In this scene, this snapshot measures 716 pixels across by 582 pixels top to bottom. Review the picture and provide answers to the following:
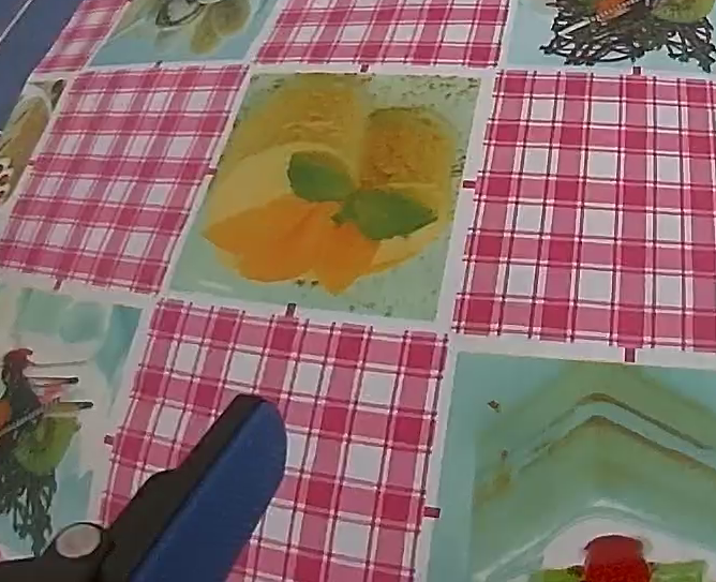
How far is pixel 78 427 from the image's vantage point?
255mm

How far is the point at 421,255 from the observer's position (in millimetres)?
246

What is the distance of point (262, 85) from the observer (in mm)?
309

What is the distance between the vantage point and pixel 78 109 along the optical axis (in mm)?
344

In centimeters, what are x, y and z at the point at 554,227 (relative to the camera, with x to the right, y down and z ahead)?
(7.3, -2.3, 23.6)

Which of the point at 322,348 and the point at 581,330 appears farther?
the point at 322,348

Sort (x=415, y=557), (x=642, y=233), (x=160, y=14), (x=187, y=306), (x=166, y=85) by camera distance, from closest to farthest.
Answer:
(x=415, y=557)
(x=642, y=233)
(x=187, y=306)
(x=166, y=85)
(x=160, y=14)

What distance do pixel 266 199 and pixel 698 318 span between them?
0.584ft

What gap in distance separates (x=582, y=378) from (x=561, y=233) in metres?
0.057

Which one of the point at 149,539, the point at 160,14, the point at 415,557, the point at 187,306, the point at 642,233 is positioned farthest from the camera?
the point at 160,14

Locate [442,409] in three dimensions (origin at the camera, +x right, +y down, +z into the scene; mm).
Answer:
(27, 40, 219)

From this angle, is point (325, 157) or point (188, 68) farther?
point (188, 68)

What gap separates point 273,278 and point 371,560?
113mm

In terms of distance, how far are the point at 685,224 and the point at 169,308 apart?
0.207 meters

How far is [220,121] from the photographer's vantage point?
1.006 ft

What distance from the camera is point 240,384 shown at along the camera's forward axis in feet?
0.800

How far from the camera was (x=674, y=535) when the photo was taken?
0.178 meters

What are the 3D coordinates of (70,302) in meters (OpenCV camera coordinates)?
(-0.134, 0.009, 0.284)

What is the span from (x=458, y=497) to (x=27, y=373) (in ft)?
0.649

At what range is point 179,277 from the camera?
0.896ft

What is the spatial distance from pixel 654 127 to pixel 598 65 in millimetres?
42

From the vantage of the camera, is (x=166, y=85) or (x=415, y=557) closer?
(x=415, y=557)

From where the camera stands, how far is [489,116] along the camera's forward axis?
10.48 inches
